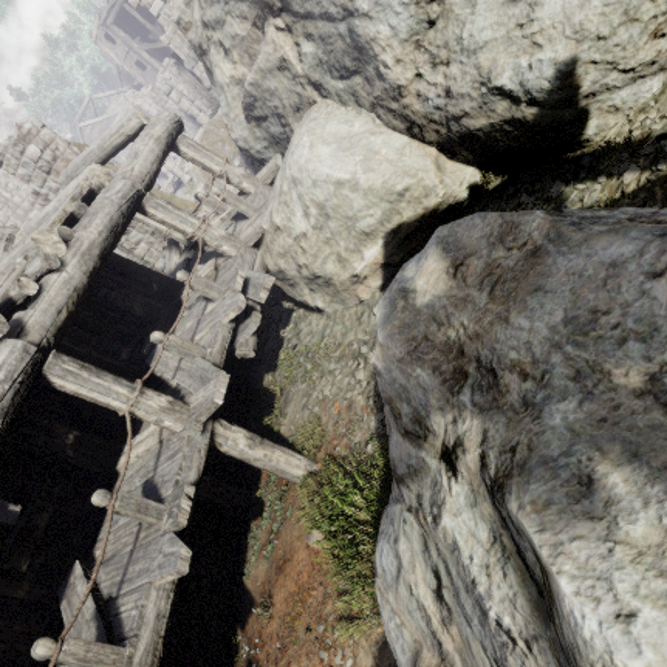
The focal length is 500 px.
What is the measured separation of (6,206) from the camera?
82.3ft

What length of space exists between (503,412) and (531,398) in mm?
163

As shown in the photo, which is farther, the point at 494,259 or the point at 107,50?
the point at 107,50

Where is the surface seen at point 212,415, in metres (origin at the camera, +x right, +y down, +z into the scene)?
(-1.65, 1.16, 6.87)

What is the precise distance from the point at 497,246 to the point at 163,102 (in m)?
47.4

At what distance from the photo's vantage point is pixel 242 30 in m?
10.3

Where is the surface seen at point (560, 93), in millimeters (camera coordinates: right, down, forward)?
(2552, -2637, 5720)

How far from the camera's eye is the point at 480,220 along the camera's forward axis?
2.94 metres

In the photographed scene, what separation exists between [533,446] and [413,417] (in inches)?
43.0

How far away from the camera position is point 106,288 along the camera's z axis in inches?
401

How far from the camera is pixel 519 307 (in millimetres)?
2309

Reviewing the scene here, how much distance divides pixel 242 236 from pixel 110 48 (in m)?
47.2

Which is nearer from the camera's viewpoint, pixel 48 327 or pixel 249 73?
pixel 48 327

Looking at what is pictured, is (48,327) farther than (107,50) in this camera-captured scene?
No

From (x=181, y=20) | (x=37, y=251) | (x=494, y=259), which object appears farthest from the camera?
(x=181, y=20)

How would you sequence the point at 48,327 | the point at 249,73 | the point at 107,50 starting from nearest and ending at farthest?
the point at 48,327 < the point at 249,73 < the point at 107,50

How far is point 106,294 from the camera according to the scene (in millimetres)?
10206

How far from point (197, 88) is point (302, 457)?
140ft

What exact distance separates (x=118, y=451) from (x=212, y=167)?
6.44m

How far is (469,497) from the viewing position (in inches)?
88.0

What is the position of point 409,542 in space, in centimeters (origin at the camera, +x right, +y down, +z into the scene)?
(49, 136, 305)

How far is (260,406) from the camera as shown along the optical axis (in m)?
9.91

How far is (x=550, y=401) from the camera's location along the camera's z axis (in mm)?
1936
